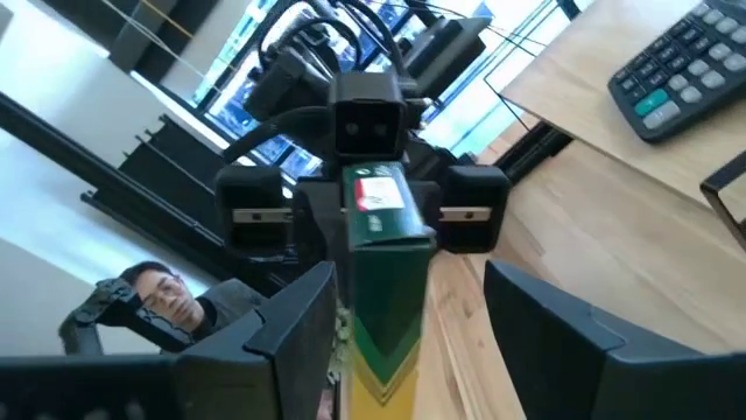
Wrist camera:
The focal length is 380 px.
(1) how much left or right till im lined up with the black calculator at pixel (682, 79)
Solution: right by 21.6 centimetres
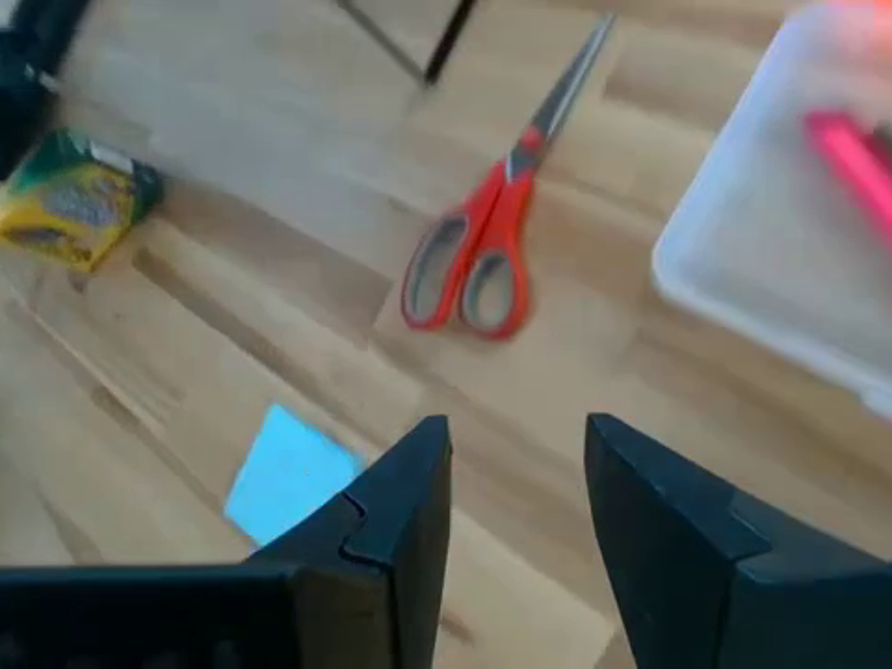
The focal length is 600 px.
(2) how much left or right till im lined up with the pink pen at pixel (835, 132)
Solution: right by 14.8 centimetres
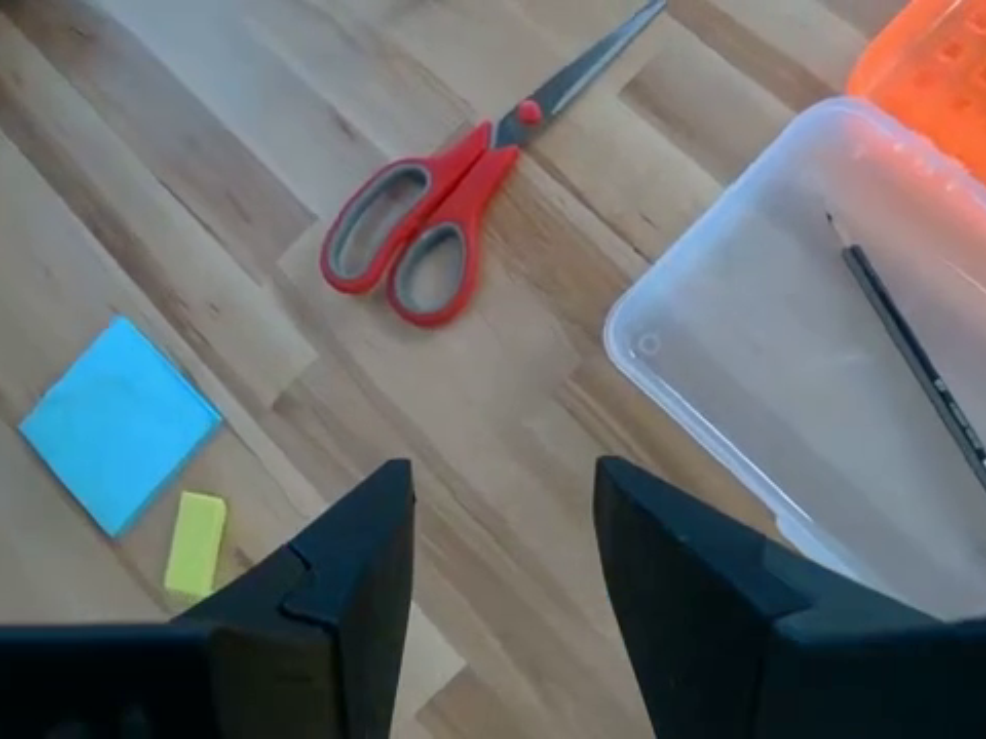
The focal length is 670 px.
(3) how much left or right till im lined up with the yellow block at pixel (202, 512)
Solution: left by 12.6 centimetres
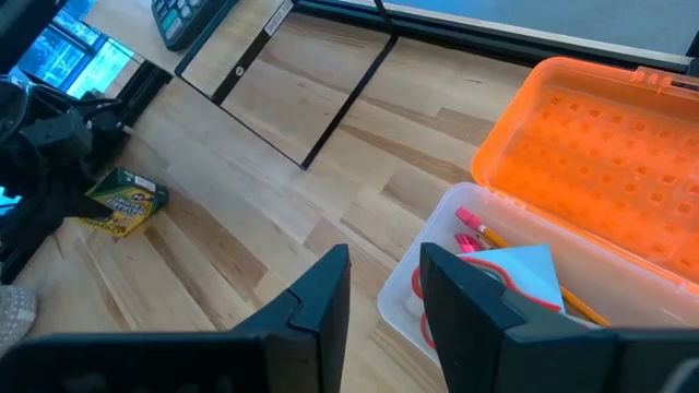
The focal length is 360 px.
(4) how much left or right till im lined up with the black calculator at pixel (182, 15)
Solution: left by 18.2 centimetres
